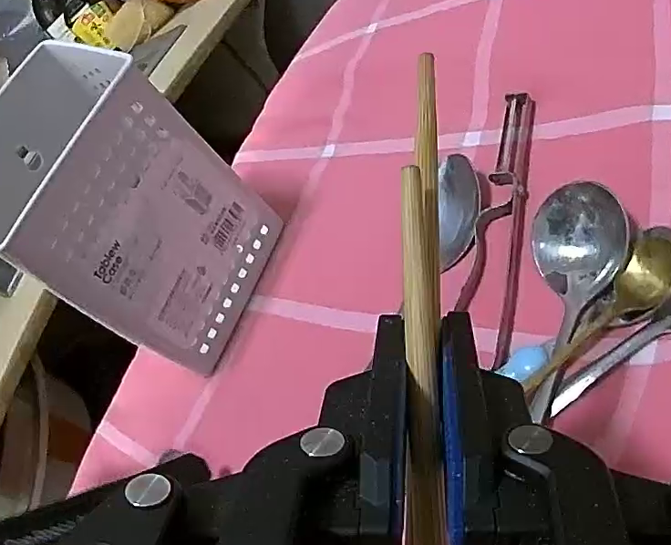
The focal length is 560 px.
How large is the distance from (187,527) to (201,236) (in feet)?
0.760

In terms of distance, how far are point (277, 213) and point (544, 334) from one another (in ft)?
0.637

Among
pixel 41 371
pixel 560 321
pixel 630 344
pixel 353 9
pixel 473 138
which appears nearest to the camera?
pixel 630 344

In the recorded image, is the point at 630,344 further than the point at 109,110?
No

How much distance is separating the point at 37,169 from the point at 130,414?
0.152 meters

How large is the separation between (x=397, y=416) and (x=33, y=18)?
1.074m

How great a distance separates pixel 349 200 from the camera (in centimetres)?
31.1

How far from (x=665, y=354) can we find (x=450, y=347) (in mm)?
106

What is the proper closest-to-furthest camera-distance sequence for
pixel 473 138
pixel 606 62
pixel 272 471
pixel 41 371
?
pixel 272 471
pixel 606 62
pixel 473 138
pixel 41 371

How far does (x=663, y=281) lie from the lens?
0.171 metres

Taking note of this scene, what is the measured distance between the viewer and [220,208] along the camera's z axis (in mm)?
297

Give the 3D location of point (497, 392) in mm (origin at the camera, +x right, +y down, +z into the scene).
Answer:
(27, 21, 93)

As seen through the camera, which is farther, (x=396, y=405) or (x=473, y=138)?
(x=473, y=138)

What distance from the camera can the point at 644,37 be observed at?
0.738ft

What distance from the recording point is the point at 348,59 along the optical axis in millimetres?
374

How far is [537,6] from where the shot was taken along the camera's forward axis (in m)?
0.277

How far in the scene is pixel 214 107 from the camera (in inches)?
35.15

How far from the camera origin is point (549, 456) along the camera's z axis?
73 millimetres

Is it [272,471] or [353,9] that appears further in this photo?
[353,9]

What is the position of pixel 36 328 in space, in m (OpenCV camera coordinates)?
(-0.286, 0.062, 0.482)

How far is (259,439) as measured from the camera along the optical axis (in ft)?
0.833

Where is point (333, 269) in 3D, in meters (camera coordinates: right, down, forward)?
(-0.001, -0.002, 0.290)

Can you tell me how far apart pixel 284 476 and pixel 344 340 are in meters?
0.186
